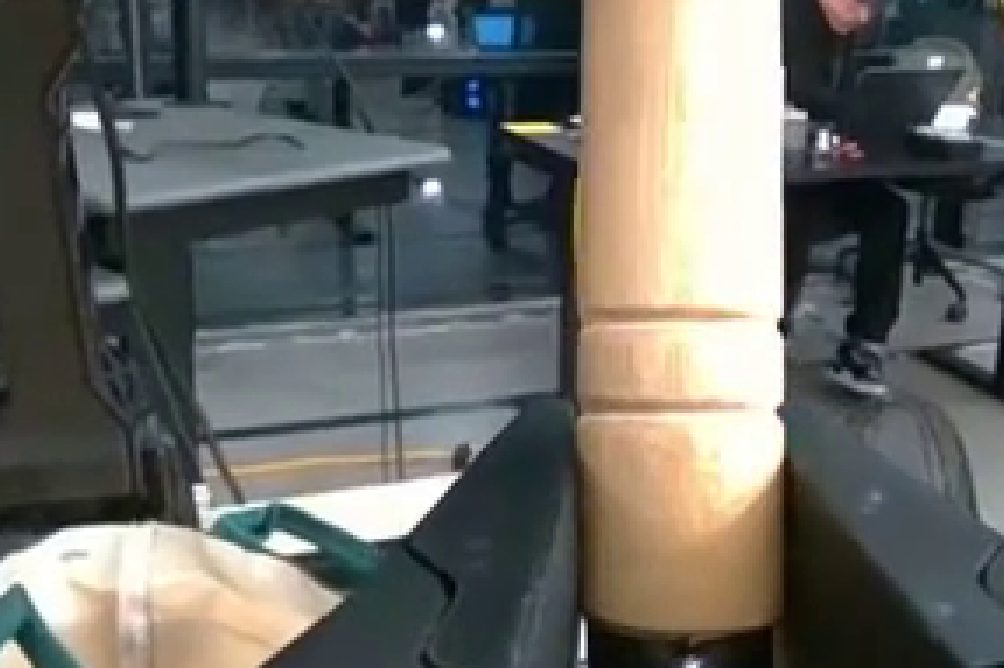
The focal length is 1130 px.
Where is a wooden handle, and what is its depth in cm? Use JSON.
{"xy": [676, 253], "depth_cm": 9.1}
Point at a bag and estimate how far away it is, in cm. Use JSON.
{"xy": [134, 603], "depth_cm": 44.6}
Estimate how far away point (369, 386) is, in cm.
326.7
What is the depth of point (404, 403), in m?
3.139
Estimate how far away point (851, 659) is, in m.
0.074
